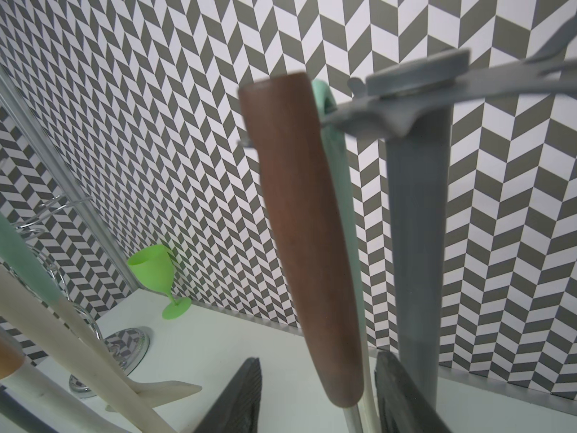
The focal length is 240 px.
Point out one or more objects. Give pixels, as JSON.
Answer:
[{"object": "mint-handled spatula", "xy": [324, 98]}, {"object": "brown-handled spatula", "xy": [299, 231]}, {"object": "grey rack", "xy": [419, 224]}]

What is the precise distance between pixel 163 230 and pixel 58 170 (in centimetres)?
33.0

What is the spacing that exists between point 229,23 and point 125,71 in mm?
214

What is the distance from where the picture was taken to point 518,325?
0.289 metres

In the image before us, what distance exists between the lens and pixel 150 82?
0.374 m

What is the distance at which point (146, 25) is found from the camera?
333 millimetres

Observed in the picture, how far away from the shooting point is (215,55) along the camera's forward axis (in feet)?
1.010

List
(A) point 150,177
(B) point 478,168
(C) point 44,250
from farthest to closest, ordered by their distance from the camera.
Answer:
(C) point 44,250 → (A) point 150,177 → (B) point 478,168

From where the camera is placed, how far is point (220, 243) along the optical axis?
0.485 metres

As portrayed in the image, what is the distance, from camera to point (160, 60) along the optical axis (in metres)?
0.349

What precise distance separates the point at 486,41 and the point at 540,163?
11.1 centimetres

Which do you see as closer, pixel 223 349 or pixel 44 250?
pixel 223 349

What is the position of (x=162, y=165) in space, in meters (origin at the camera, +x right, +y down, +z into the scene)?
(-0.231, -0.087, 0.454)

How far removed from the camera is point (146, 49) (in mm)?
350

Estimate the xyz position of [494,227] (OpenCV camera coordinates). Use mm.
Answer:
(220, 11, 252)

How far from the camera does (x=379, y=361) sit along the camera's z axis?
74 mm

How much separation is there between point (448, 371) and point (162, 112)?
590 mm

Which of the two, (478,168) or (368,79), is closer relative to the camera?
(368,79)
